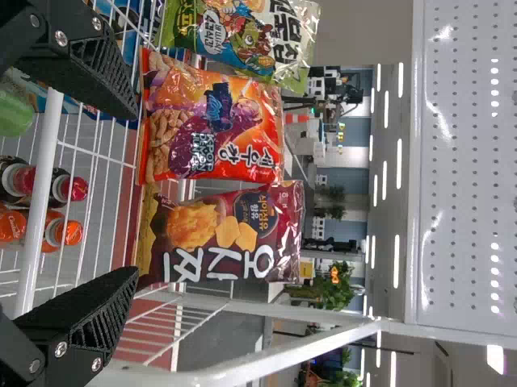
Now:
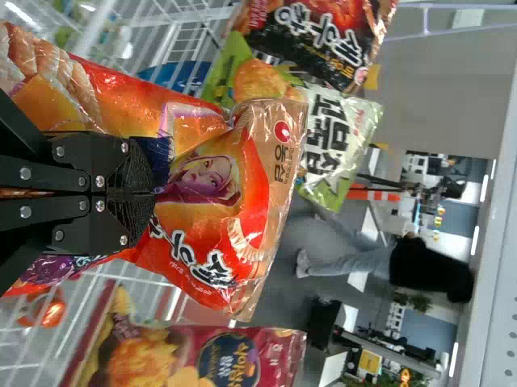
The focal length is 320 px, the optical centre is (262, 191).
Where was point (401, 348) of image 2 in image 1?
[330, 247]
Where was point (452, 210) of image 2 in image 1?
[350, 125]
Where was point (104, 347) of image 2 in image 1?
[158, 218]
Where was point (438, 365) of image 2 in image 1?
[359, 251]
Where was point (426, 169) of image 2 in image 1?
[323, 89]
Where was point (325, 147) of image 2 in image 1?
[285, 38]
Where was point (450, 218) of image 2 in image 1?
[349, 132]
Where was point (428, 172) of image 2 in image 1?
[326, 92]
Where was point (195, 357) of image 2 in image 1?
[231, 209]
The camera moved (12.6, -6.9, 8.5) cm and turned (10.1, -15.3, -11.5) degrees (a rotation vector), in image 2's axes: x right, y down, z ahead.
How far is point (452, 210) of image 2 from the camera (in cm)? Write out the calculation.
Match in image 1: (350, 125)
Lens distortion: small
Without the rotation = (350, 125) rotated by (-10.1, 15.3, 11.5) degrees = (456, 208)
Disparity in x = 456 - 452 = 4 px, too small to triangulate
Depth by eye ≈ 650.3 cm
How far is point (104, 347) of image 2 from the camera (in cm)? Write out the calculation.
Match in image 1: (158, 218)
Lens distortion: small
Without the rotation = (158, 218) rotated by (-10.1, 15.3, 11.5) degrees = (236, 261)
Disparity in x = 236 - 104 = 132 px
Pixels from centre = 236 - 262 = -26 px
Depth = (focal length × move right - pixels from centre × move ahead) / disparity = (320 × 12.6 - (-26) × 8.5) / 132 = (4032 - (-221)) / 132 = 4253 / 132 = 32.2 cm
